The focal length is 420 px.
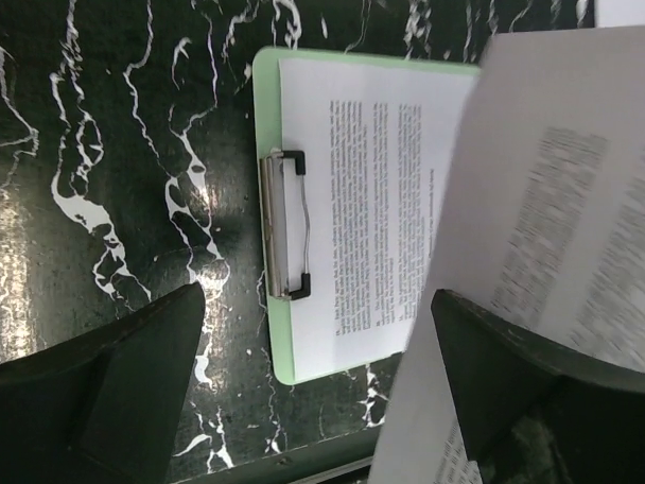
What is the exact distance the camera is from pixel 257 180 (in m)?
0.26

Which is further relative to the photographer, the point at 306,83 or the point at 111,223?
the point at 306,83

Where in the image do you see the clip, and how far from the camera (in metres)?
[282, 224], 0.264 metres

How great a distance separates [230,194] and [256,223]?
24mm

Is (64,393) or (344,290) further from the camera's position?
(344,290)

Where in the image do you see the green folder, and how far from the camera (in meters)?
[264,123], 0.254 meters

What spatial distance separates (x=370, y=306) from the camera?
30.6 cm

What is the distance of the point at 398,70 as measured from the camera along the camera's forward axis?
0.29 m

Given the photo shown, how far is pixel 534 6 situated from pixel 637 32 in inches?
11.37

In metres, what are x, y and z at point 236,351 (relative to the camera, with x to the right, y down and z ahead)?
(-0.056, 0.071, 0.269)

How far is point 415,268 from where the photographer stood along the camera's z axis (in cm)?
32.1

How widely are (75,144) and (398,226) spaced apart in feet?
0.69

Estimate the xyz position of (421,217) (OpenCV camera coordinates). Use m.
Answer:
(0.076, -0.019, 0.316)

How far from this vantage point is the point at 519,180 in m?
0.13

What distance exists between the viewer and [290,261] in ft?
0.89

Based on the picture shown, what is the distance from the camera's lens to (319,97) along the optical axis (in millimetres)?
266

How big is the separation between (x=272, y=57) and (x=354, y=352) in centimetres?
20.8

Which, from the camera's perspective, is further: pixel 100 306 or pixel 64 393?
pixel 100 306

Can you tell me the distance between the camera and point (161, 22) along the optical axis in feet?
0.73
